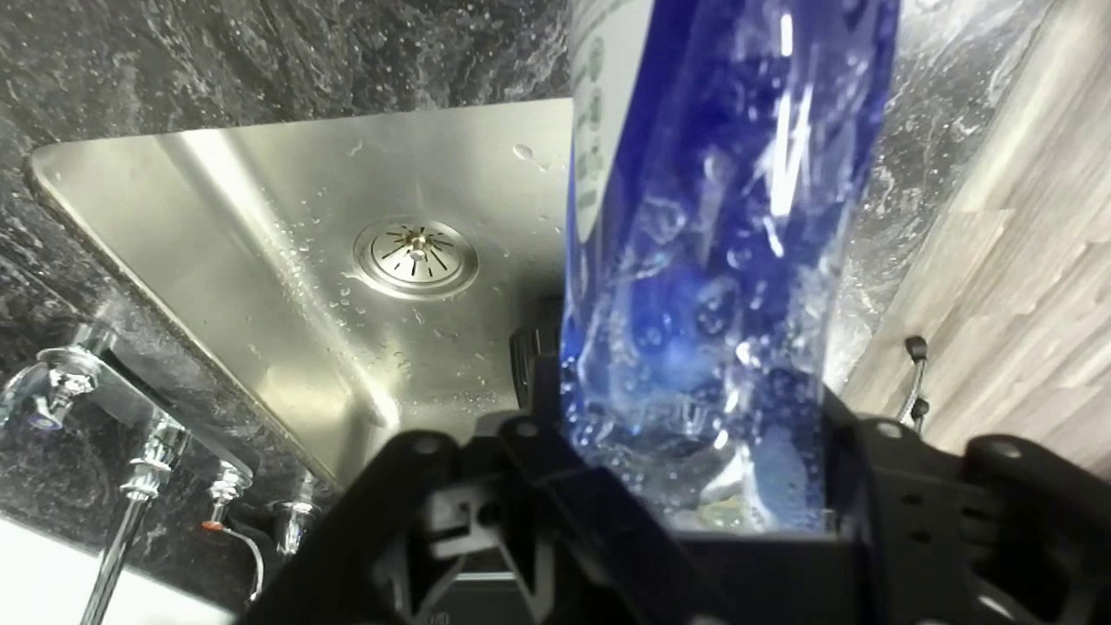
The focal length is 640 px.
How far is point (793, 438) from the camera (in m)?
0.142
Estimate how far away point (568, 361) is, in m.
0.144
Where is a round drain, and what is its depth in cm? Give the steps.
Position in the image: (418, 259)
Endpoints: (356, 258), (476, 258)
Apparent size = 476 - 356 = 120 px
True size ≈ 11.1 cm
Depth = focal length × true size / apparent size = 640 × 11.1 / 120 = 59.2 cm
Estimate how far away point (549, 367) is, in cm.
15.2
